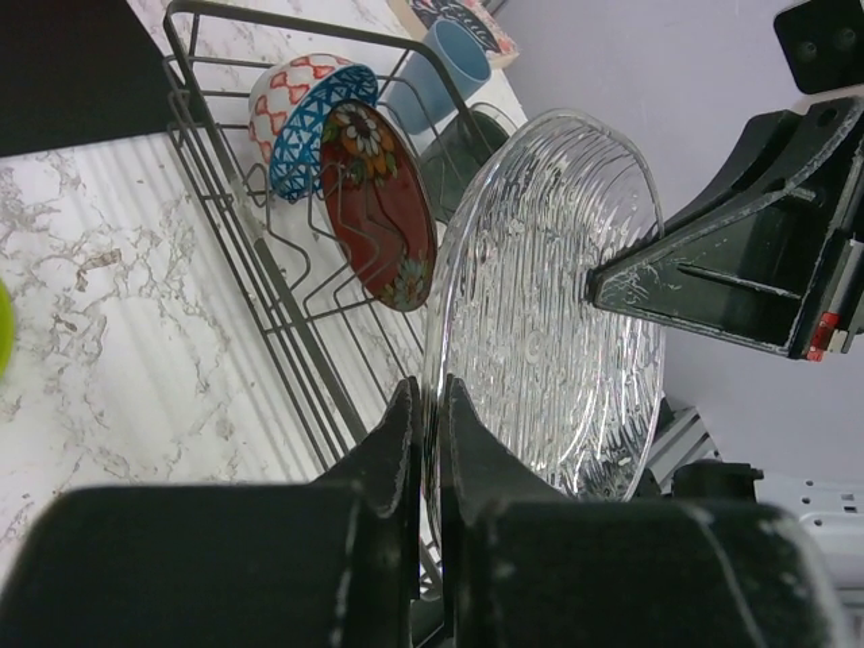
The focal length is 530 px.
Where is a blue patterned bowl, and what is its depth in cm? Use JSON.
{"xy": [292, 100], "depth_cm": 34.4}
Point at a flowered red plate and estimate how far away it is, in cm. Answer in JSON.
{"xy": [380, 215], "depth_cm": 40.2}
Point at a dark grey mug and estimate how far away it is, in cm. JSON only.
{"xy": [454, 158], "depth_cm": 51.5}
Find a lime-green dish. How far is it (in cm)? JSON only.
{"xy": [7, 320], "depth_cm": 28.1}
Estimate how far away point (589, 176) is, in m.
0.187
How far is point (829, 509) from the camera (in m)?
0.428
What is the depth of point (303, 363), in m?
0.392
